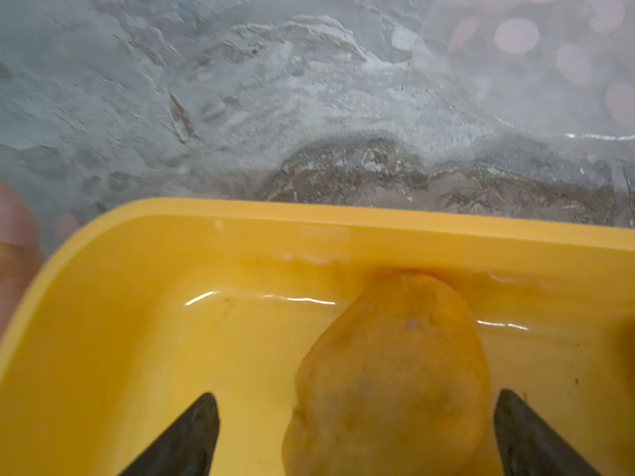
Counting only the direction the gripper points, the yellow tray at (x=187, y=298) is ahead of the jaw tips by 0.09 meters.
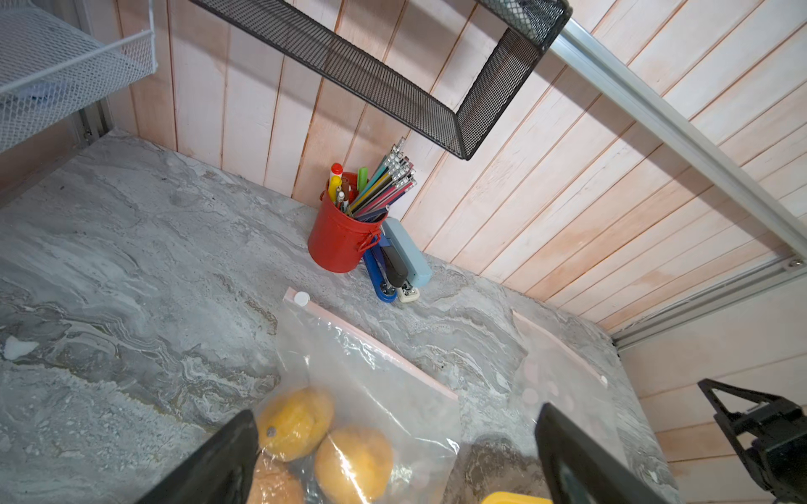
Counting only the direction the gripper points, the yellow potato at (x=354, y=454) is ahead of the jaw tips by 0.09 meters.
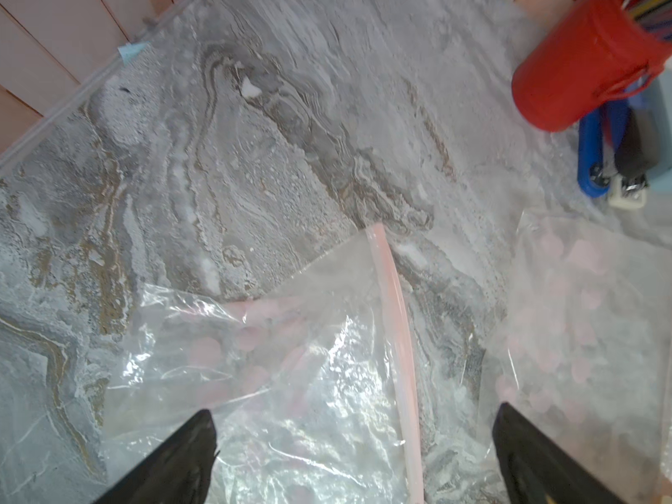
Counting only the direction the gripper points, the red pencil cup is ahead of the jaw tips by 0.22 meters.
